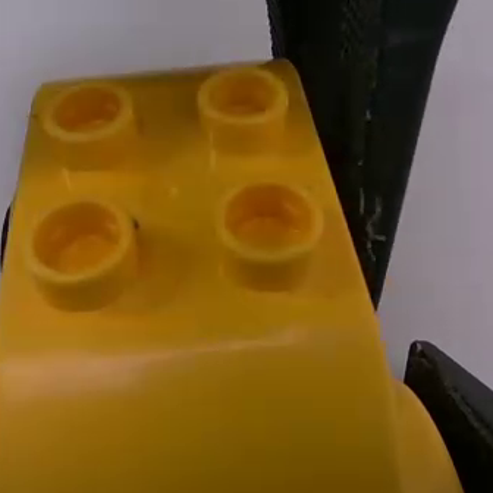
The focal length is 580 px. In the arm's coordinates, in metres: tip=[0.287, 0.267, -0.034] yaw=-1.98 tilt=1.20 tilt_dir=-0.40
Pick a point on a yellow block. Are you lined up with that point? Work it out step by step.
Yellow block: at (187, 363)
Where the gripper would land, going straight down: (224, 379)
Error right in the picture ~ -0.003 m
Error up in the picture ~ -0.016 m, after correcting for the viewing angle (in raw pixels, the point is above the landing spot)
Picture right, in the arm's axes = (cos(yaw), sin(yaw)) = (cos(-1.98), sin(-1.98)) = (-0.398, -0.917)
Picture up, in the arm's axes = (-sin(yaw), cos(yaw)) = (0.917, -0.398)
Move = error right * picture right + error up * picture up = -0.003 * (-0.398, -0.917) + (-0.016) * (0.917, -0.398) = (-0.013, 0.009) m
Goal = tip + move = (0.287, 0.267) + (-0.013, 0.009) = (0.274, 0.276) m
Distance to move = sqrt((-0.013)**2 + 0.009**2) = 0.016 m
Lined up (within 0.02 m)? 0.016 < 0.02, so yes
